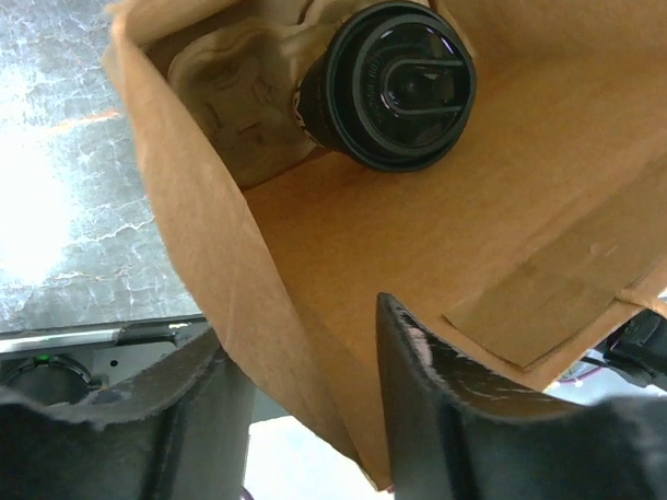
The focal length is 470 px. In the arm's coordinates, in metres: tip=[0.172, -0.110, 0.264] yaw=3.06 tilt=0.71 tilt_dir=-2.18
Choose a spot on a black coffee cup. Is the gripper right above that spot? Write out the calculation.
Black coffee cup: at (387, 89)
Spot straight below the gripper: (190, 184)
Gap right in the image ≈ 0.053 m
Gap up in the image ≈ 0.067 m
Image right, in the arm's axes = (cos(yaw), sin(yaw)) = (cos(3.06), sin(3.06)) = (-0.997, 0.082)
Image up, in the arm's axes = (-sin(yaw), cos(yaw)) = (-0.082, -0.997)
Move = gap right · image right + gap up · image up = 0.053 · (-0.997, 0.082) + 0.067 · (-0.082, -0.997) = (-0.058, -0.062) m
Goal = tip + move = (0.172, -0.110) + (-0.058, -0.062) = (0.114, -0.172) m
Distance to move = √((-0.058)² + (-0.062)²) = 0.085 m
Lined up (within 0.02 m)? 0.085 ≥ 0.02, so no
